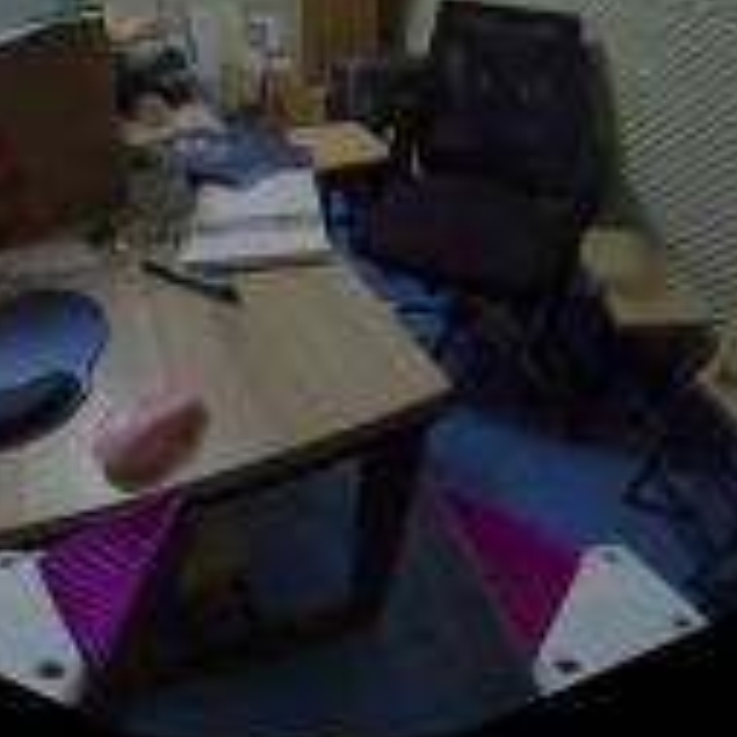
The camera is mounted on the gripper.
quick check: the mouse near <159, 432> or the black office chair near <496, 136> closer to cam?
The mouse
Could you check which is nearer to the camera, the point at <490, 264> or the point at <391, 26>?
The point at <490, 264>
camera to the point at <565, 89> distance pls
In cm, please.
119.5 cm
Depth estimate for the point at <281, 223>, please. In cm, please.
63.0 cm
